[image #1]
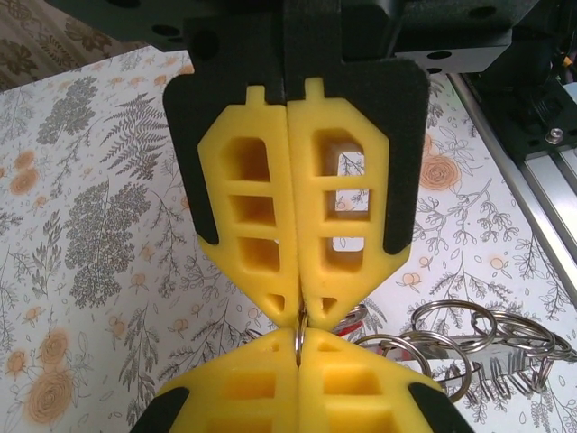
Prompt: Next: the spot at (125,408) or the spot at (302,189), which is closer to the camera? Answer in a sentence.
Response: In the comparison between the spot at (125,408) and the spot at (302,189), the closer to the camera is the spot at (302,189).

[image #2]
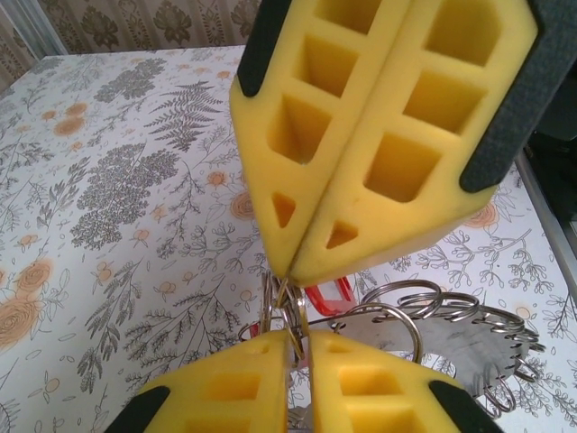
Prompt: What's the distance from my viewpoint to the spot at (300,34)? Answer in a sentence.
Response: Relative to the camera, the spot at (300,34) sits at a depth of 6.3 cm.

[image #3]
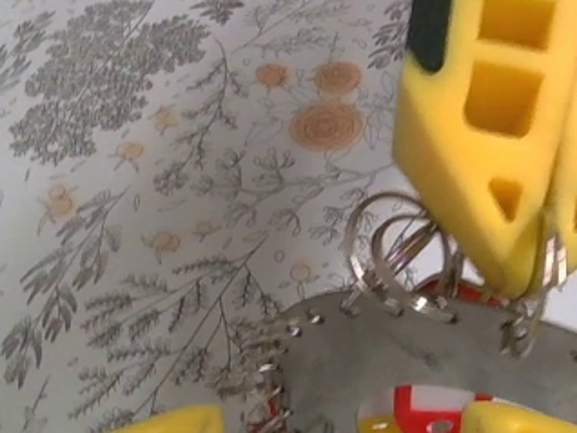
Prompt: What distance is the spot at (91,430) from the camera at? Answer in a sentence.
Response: The spot at (91,430) appears at a camera distance of 28.2 cm.

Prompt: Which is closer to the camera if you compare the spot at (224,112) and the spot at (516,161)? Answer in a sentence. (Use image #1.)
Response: Of the spot at (224,112) and the spot at (516,161), the lower depth value goes to the spot at (224,112).

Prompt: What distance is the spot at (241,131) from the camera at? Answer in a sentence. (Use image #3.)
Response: Looking through the camera, the spot at (241,131) is about 38.4 cm away.

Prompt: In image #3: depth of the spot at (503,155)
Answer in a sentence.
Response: The spot at (503,155) sits 10.2 cm from the camera.

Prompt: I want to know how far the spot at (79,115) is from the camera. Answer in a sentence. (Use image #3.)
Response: In camera coordinates, the spot at (79,115) has a depth of 40.7 cm.

